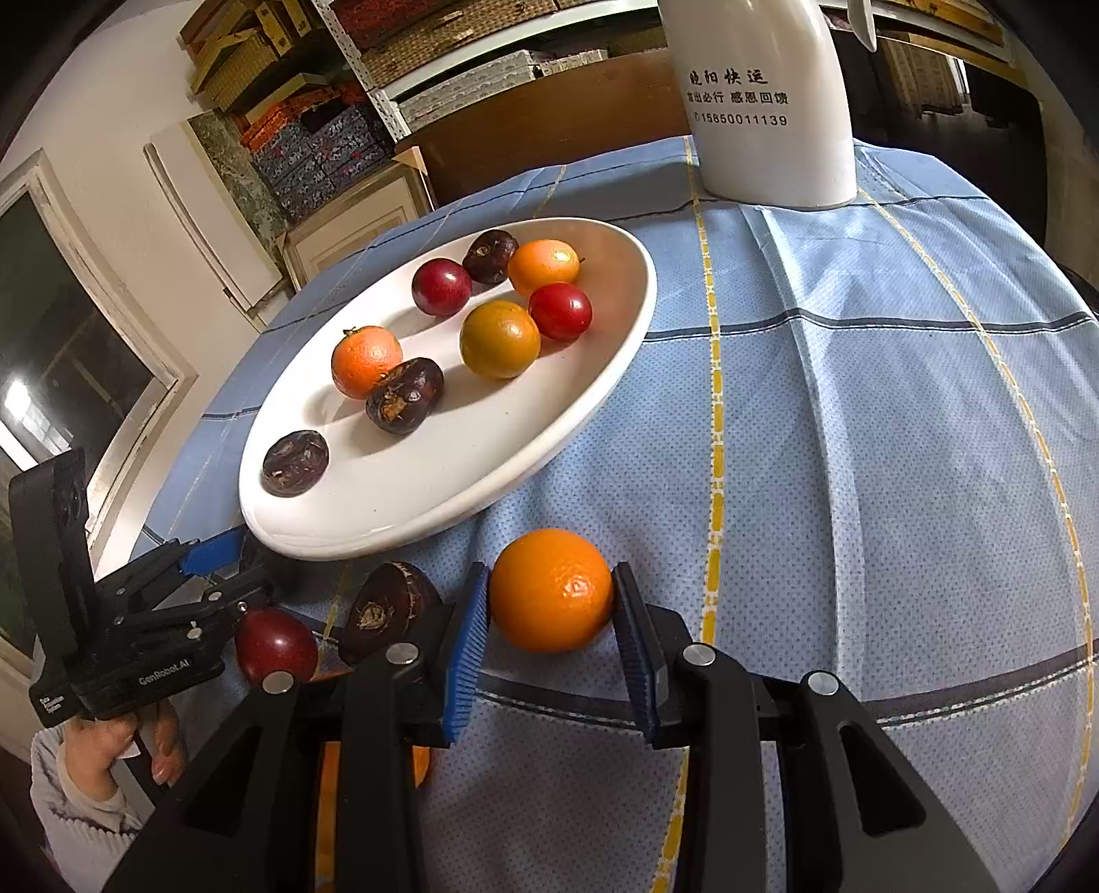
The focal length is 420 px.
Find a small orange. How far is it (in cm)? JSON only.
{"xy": [551, 600], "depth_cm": 10.5}
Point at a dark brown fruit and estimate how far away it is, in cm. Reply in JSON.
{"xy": [295, 463], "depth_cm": 19.0}
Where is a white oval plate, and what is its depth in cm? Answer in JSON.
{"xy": [387, 491], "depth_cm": 18.5}
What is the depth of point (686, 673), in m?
0.072
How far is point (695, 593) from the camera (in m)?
0.120
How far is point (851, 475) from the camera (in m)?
0.120
